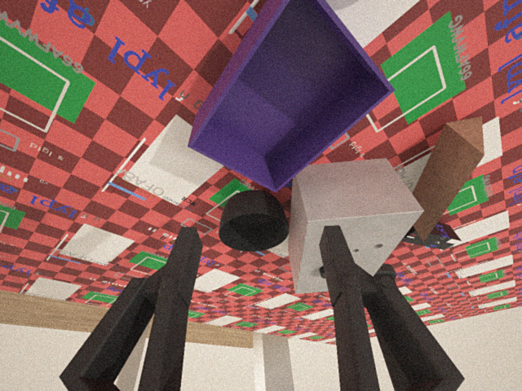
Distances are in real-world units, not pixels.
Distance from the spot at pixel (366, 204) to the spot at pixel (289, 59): 0.145 metres
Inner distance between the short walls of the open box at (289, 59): 0.118 metres
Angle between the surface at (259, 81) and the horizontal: 0°
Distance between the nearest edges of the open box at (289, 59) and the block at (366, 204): 0.025 metres
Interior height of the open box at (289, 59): 0.044 metres
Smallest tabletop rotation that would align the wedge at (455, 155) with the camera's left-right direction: 80°
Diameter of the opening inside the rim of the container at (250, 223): 0.086 metres
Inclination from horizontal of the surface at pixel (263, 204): 85°
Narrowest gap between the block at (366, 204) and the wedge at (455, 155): 0.051 metres
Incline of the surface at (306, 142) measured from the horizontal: 90°
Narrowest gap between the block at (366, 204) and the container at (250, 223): 0.009 metres
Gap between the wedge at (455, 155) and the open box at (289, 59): 0.115 metres
